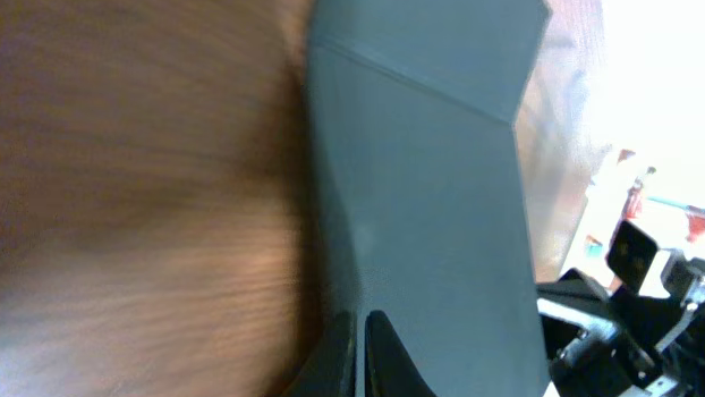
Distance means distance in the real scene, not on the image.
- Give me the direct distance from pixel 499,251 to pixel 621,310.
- around 10.8 centimeters
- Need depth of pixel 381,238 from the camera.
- around 16.5 centimeters
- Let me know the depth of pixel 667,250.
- around 23.0 centimeters
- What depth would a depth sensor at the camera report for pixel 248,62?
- around 9.7 centimeters
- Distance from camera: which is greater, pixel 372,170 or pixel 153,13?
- pixel 372,170
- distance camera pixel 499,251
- around 23.3 centimeters
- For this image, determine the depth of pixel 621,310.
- around 25.3 centimeters
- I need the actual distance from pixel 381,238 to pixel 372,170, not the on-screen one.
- around 3.2 centimeters
